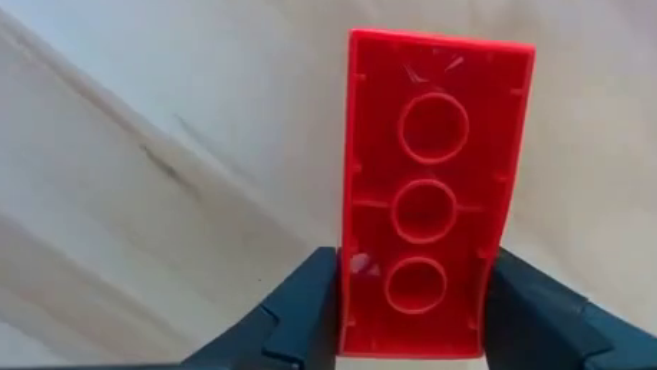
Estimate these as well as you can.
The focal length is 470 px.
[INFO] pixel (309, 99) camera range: 12.6 centimetres.
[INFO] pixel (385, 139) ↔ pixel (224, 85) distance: 5.9 centimetres.
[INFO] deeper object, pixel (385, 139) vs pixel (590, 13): Pixel (590, 13).
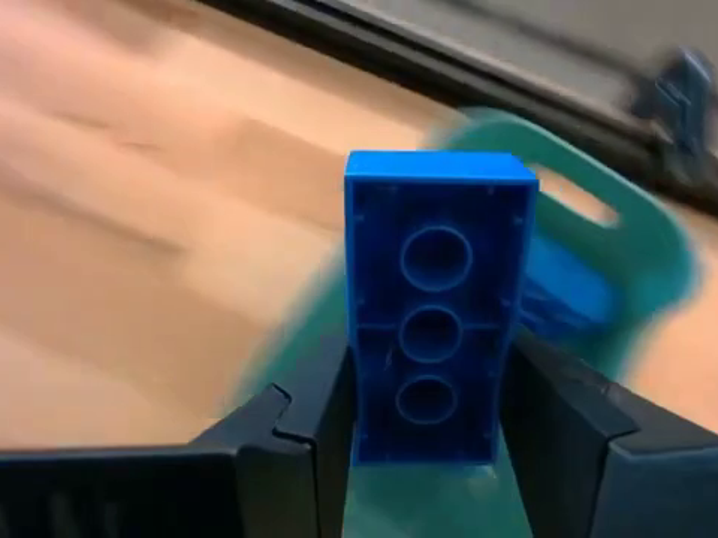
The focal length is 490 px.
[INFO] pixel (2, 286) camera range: 20.4 centimetres.
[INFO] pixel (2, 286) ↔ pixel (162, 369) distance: 7.4 centimetres.
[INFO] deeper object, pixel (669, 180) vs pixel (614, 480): Pixel (669, 180).
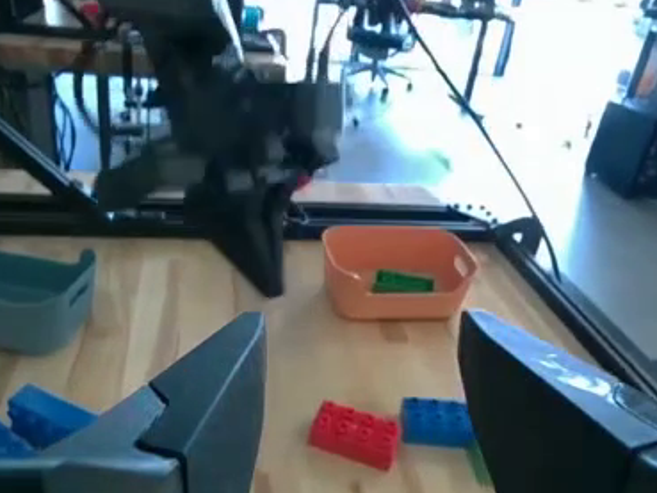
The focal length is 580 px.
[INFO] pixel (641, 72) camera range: 356.5 centimetres.
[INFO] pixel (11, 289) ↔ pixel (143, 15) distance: 37.7 centimetres.
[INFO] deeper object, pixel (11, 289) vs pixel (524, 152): Pixel (524, 152).
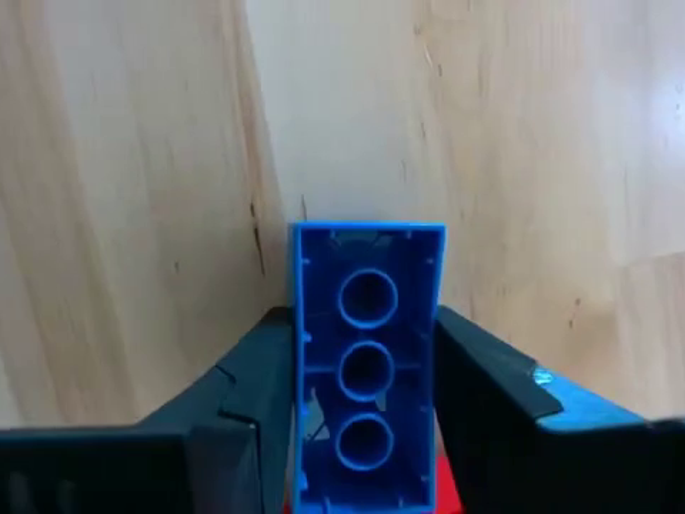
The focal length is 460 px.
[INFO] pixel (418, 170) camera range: 11.7 centimetres.
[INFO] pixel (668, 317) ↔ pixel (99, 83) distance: 16.4 centimetres.
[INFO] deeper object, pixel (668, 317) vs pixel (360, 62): Pixel (668, 317).
